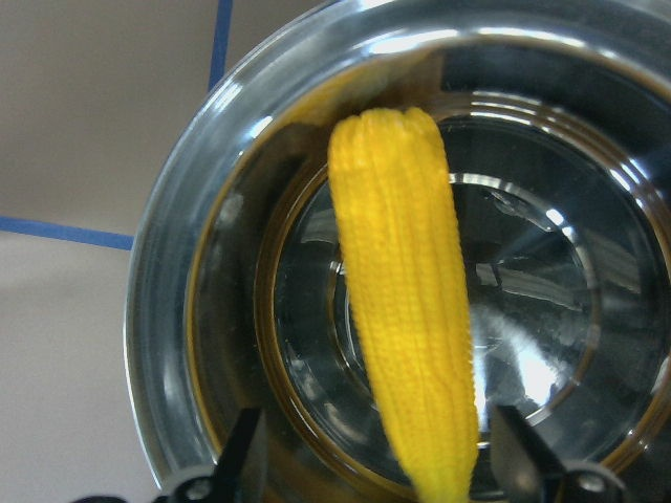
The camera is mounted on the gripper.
nearer to lens (the spot at pixel column 280, row 43 / the spot at pixel column 147, row 187): the spot at pixel column 280, row 43
the spot at pixel column 52, row 252 observed depth: 0.343 metres
nearer item, the spot at pixel column 66, row 444 vs the spot at pixel column 229, row 100: the spot at pixel column 229, row 100
3D dist the spot at pixel column 66, row 444 to the spot at pixel column 473, row 180: 0.330 metres
range to the spot at pixel column 64, row 73: 0.337 metres
est. distance the spot at pixel column 52, row 252 to the spot at pixel column 64, row 73: 0.125 metres
